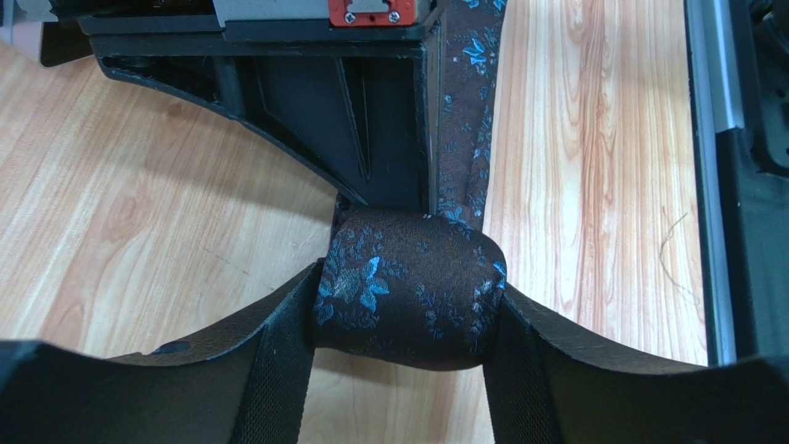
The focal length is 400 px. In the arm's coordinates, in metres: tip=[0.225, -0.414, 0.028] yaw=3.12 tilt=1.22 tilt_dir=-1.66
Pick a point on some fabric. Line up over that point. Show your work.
Fabric: at (415, 269)
Going straight down, the gripper lands at: (398, 276)
Gap right in the image ~ -0.001 m
Gap up in the image ~ -0.004 m
Image right, in the arm's axes = (cos(yaw), sin(yaw)) = (cos(3.12), sin(3.12)) = (-1.000, 0.022)
Image up, in the arm's axes = (-sin(yaw), cos(yaw)) = (-0.022, -1.000)
Move = gap right * image right + gap up * image up = -0.001 * (-1.000, 0.022) + (-0.004) * (-0.022, -1.000) = (0.001, 0.004) m
Goal = tip + move = (0.225, -0.414) + (0.001, 0.004) = (0.226, -0.410) m
Length of the move = sqrt(0.001**2 + 0.004**2) = 0.004 m
Already lined up (within 0.02 m)? 0.004 < 0.02, so yes
